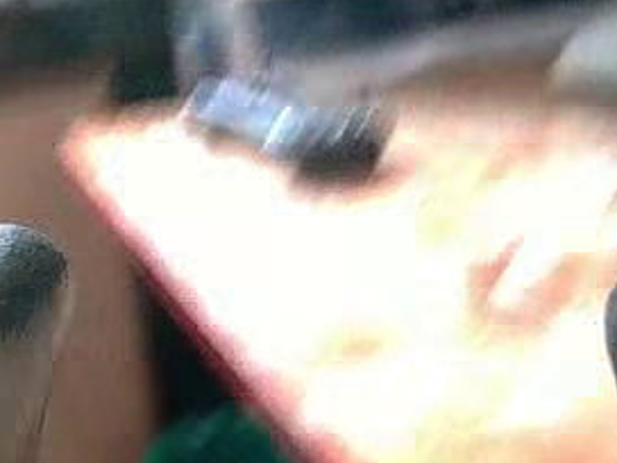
Prompt: From the camera, how far is the surface at (509, 309)? Reply in plain English.
Response: The surface at (509, 309) has a depth from the camera of 45.2 centimeters.

Prompt: Estimate how far from the lens the surface at (168, 230) is. Reply in plain English.
Response: Along the camera's viewing axis, the surface at (168, 230) is 59.1 centimeters out.

Prompt: The surface at (239, 10) vs the surface at (466, 327): how much deeper into the scene is the first? Reply in plain English.
Response: Taking the surface at (466, 327) as the reference, the surface at (239, 10) is farther away by 54.7 centimeters.

Prompt: In this image, which is closer: the surface at (21, 364) or the surface at (359, 312)? Reply in plain English.
Response: Of the two, the surface at (21, 364) and the surface at (359, 312), the one nearest the camera is the surface at (21, 364).

Prompt: Estimate the camera's range to the surface at (330, 300). Reply in plain English.
Response: In this image, the depth of the surface at (330, 300) is roughly 47.5 centimeters.

